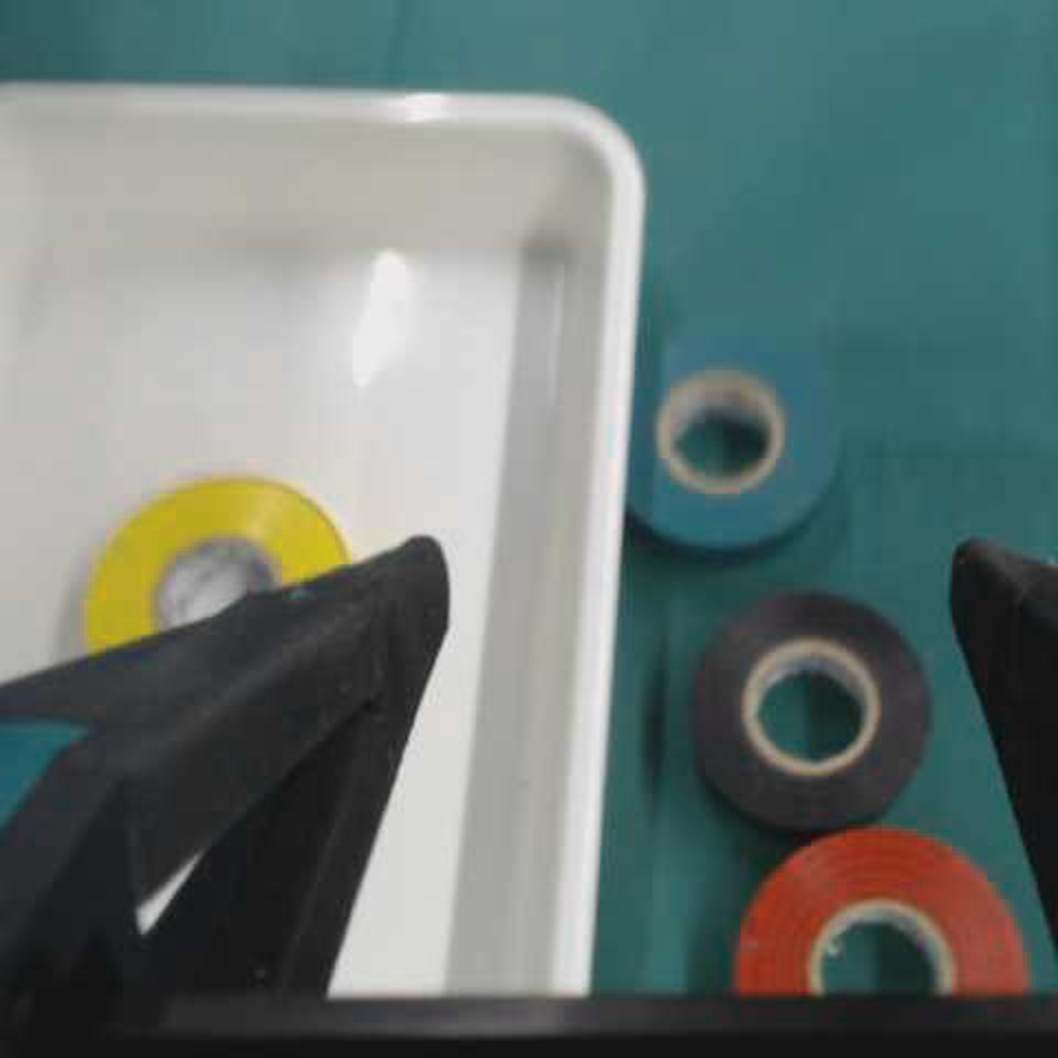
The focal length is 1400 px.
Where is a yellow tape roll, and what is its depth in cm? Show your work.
Pixel: (223, 538)
Edge pixels: (91, 588), (317, 507)
Apparent size = √((317 − 91)² + (588 − 507)²) = 240 px
True size ≈ 6.6 cm
Distance = focal length × true size / apparent size = 1400 × 6.6 / 240 = 38.5 cm
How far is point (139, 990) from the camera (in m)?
0.097
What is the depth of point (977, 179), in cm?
46.6
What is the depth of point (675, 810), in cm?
39.0
